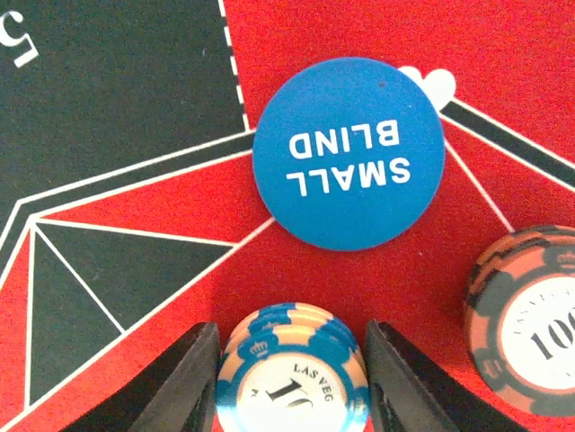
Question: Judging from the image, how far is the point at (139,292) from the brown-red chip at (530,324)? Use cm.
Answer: Straight line: 10.0 cm.

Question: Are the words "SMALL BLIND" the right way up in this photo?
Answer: No, they're upside down

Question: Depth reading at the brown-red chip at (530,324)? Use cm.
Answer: Somewhere near 7.9 cm.

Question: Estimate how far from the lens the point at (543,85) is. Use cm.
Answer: The depth is 8.7 cm.

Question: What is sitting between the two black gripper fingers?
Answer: A blue and white chip

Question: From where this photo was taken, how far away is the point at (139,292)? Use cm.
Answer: The camera is 10.0 cm from the point at (139,292).

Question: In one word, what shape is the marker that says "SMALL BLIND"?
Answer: Circle

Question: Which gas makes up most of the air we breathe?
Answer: Nitrogen

